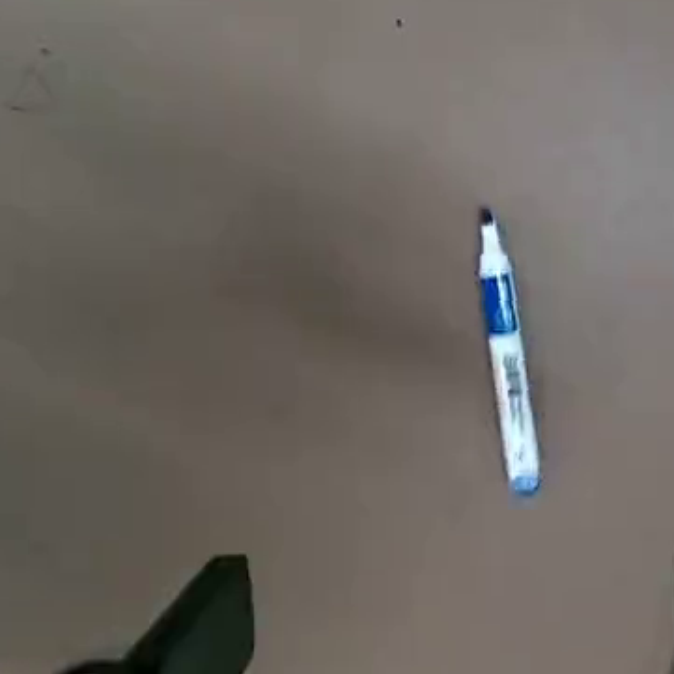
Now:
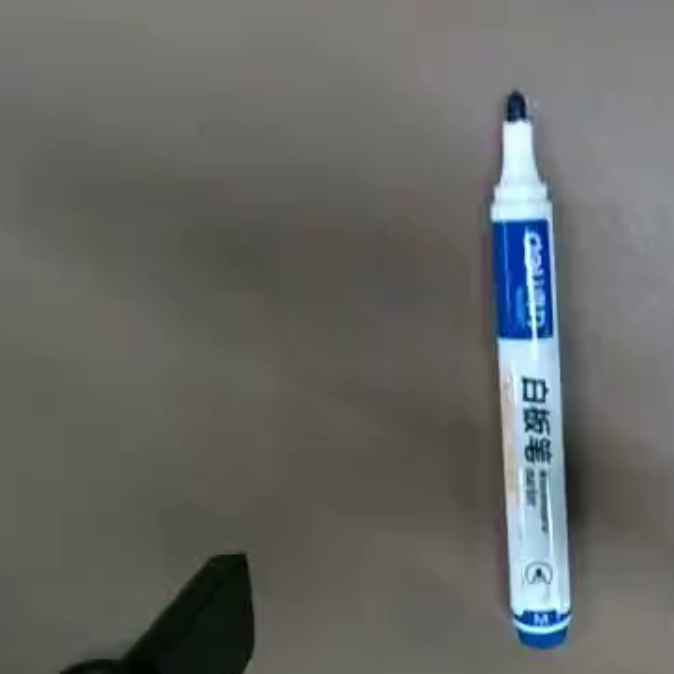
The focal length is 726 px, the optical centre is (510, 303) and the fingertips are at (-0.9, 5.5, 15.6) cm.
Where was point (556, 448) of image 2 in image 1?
[524, 388]
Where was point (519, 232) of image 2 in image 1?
[495, 281]
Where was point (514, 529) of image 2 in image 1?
[506, 433]
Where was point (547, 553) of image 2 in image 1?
[524, 444]
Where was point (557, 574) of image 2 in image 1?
[530, 454]
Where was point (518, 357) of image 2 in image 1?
[500, 344]
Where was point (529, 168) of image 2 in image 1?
[497, 248]
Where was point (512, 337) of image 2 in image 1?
[497, 332]
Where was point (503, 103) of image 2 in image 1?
[479, 214]
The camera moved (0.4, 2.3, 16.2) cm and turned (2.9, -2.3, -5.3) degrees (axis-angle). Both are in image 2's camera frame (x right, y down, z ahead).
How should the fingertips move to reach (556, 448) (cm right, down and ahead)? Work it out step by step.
In image 1: (524, 388)
Lens distortion: small, but the shift is too small to rely on once the turn is undone
Estimated depth: about 17.6 cm
Right of the camera = (x - centre x) * depth / focal length = (556 - 510) * 17.6 / 726 = 1.1 cm
Down from the camera = (y - centre y) * depth / focal length = (448 - 303) * 17.6 / 726 = 3.5 cm
Offset = (right, down, depth) - fingertips = (1.1, 3.5, 17.6) - (-0.9, 5.5, 15.6) = (2.0, -2.0, 2.0) cm
Between the fingers? no
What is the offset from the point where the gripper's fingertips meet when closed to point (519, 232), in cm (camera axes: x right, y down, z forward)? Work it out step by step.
In image 1: (495, 281)
Lens distortion: small
With the camera's turn undone = (495, 281) rotated by (-2.9, 2.3, 5.3) degrees = (525, 318)
Disparity in y = 318 - 232 = 86 px
Pixels from centre = 318 - 303 = 15 px
Depth = (focal length * move down - pixels from centre * move ahead) / disparity = (726 * 2.3 - 15 * 16.2) / 86 = (1669.8 - 243) / 86 = 1426.8 / 86 = 16.6 cm
Right of the camera = (x - centre x) * depth / focal length = (519 - 510) * 16.6 / 726 = 0.2 cm
Down from the camera = (y - centre y) * depth / focal length = (232 - 303) * 16.6 / 726 = -1.6 cm
Offset = (right, down, depth) - fingertips = (0.2, -1.6, 16.6) - (-0.9, 5.5, 15.6) = (1.1, -7.1, 1.0) cm
Between the fingers? no
